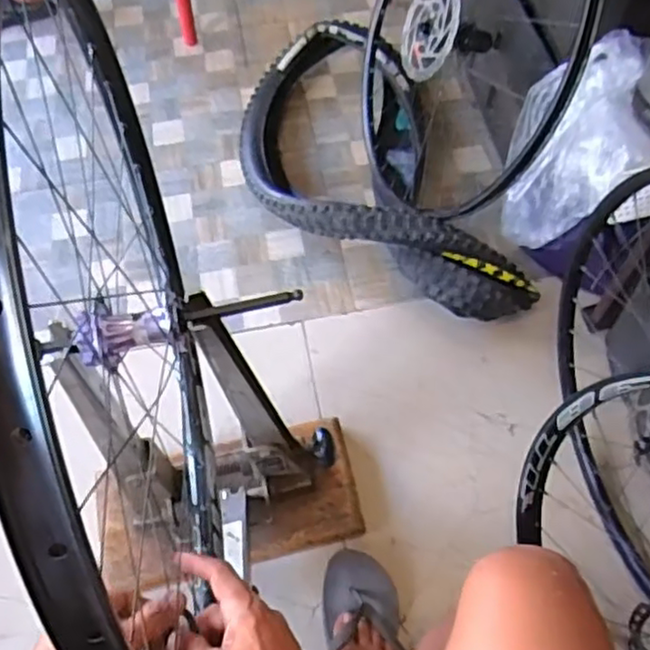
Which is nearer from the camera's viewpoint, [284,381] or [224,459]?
[224,459]

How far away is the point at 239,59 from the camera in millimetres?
1526

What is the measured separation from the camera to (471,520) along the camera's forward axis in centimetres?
95.3

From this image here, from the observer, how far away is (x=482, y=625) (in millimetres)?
468

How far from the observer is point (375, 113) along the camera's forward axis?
1346 millimetres

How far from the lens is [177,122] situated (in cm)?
141.9

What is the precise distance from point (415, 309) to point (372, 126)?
1.346ft

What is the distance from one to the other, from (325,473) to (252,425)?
0.235 m

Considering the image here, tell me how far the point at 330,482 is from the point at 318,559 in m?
0.110

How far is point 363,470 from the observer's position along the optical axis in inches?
41.31

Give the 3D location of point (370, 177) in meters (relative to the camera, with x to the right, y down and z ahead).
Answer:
(0.090, -0.289, 1.320)

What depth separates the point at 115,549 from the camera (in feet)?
3.095

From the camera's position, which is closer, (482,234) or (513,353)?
(513,353)

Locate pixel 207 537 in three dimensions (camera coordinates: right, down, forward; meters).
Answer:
(-0.128, 0.231, 0.733)

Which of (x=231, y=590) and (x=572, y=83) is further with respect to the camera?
(x=572, y=83)

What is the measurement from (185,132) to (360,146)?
36.9 centimetres

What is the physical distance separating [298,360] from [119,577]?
0.440m

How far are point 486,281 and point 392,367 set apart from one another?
216 mm

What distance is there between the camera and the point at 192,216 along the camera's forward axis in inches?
50.59

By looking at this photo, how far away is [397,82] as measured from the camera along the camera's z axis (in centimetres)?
135.9

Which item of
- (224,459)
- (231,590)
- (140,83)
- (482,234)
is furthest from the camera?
(140,83)

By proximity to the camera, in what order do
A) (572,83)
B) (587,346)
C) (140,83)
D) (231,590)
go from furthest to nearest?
(140,83)
(587,346)
(572,83)
(231,590)

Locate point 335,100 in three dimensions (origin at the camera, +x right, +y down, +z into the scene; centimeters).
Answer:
(2.2, -47.7, 143.3)
